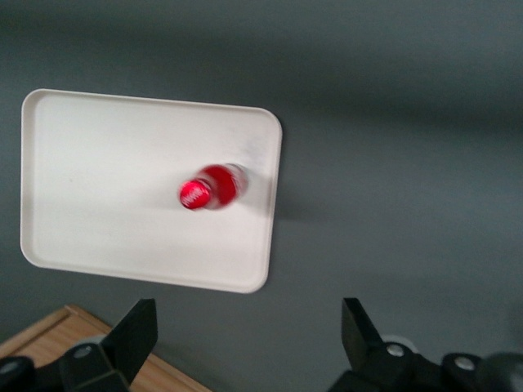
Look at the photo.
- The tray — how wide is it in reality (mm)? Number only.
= 269
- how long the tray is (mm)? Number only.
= 381
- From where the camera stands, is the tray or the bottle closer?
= bottle
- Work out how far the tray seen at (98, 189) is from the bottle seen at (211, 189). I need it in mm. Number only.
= 258
